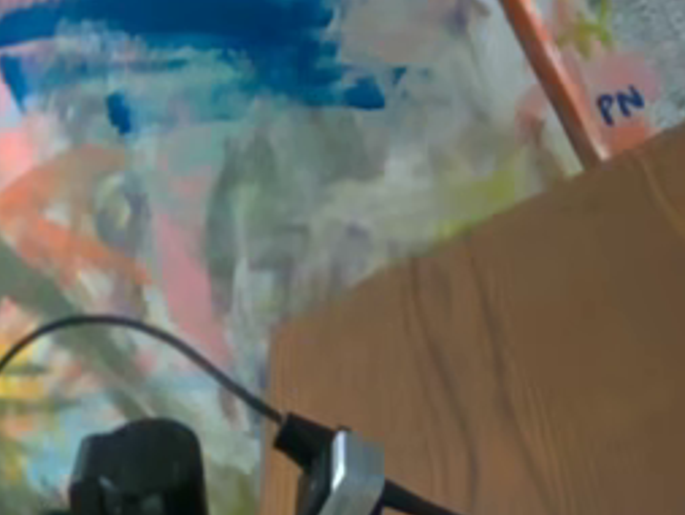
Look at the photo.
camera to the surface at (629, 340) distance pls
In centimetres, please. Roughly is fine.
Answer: ~75 centimetres
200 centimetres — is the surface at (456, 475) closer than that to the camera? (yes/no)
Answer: yes
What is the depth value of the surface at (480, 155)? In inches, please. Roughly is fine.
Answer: ~48 inches
